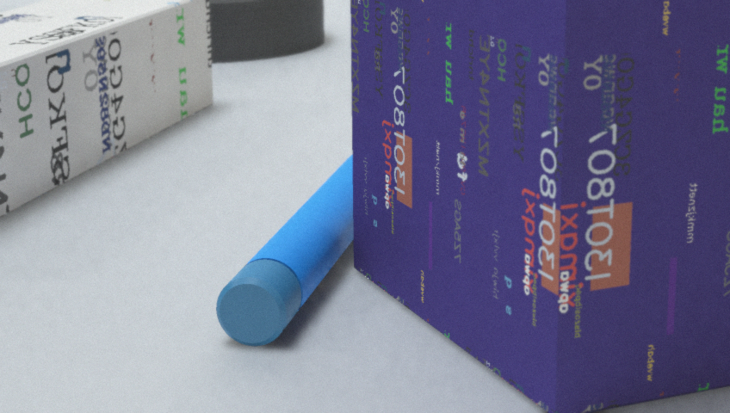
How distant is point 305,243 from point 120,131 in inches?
5.81

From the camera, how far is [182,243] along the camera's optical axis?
0.35 metres

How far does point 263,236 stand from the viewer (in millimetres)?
357

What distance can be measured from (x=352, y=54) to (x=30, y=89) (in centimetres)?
10.8

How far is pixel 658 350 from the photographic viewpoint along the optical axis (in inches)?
10.03

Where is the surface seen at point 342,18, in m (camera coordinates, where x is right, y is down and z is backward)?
(-0.011, -0.090, -0.704)

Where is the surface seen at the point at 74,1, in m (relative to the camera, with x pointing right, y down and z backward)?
(-0.095, -0.067, -0.480)

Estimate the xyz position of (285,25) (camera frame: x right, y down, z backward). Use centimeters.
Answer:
(-3.2, -7.4, -59.9)

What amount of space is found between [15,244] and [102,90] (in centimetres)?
8.5

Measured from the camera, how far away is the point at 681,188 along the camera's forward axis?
24.8 centimetres

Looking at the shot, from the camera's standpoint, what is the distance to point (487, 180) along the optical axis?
263 millimetres

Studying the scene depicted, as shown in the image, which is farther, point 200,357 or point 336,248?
point 336,248

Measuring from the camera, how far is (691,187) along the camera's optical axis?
0.817 ft

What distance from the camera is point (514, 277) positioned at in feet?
0.85

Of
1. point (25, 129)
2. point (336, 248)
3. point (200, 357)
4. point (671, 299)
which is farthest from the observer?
point (25, 129)

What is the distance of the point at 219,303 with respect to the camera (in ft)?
0.93

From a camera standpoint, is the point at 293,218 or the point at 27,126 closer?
the point at 293,218

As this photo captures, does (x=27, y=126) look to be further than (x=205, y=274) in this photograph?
Yes

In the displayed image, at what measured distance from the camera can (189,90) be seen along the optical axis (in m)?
0.49

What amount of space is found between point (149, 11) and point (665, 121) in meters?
0.25

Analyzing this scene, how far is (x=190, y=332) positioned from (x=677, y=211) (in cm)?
10.1

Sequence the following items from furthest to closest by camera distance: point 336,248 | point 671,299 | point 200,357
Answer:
point 336,248 > point 200,357 > point 671,299

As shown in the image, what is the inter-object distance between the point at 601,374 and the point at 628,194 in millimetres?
32
